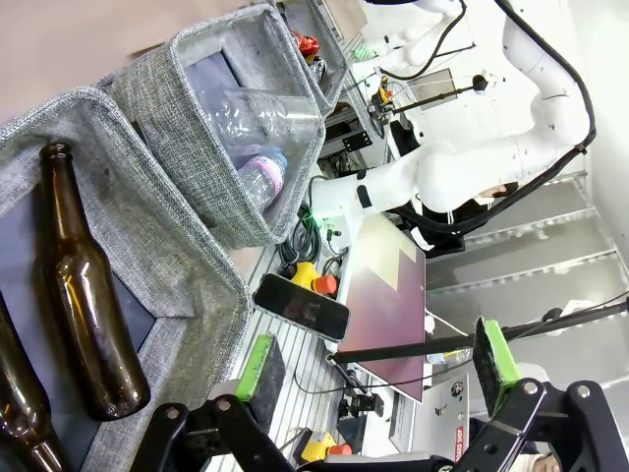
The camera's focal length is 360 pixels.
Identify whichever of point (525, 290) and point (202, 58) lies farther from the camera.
point (525, 290)
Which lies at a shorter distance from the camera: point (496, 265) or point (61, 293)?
point (61, 293)
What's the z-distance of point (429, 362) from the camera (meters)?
1.22
